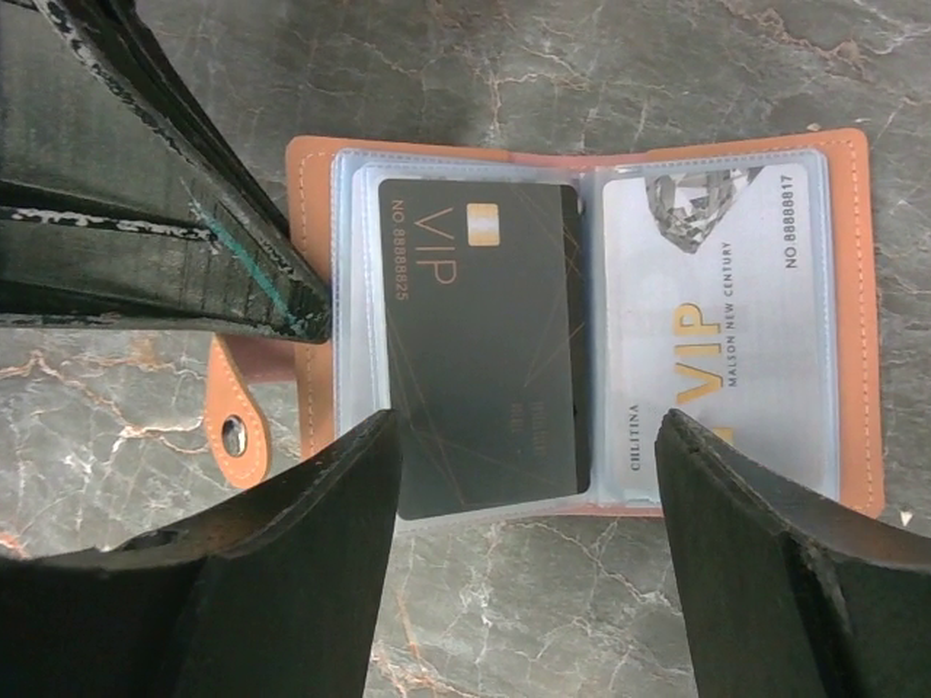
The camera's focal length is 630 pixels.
A cursor meant for the dark grey credit card at (480, 239) was placed on the white credit card at (716, 229) by mistake. Which direction, as seen in this photo, corrects it: right or left?
=> left
If the white credit card at (716, 229) stays put and the dark grey credit card at (480, 239) is nudged sideways toward it, is the dark grey credit card at (480, 239) nudged left or right?
=> right
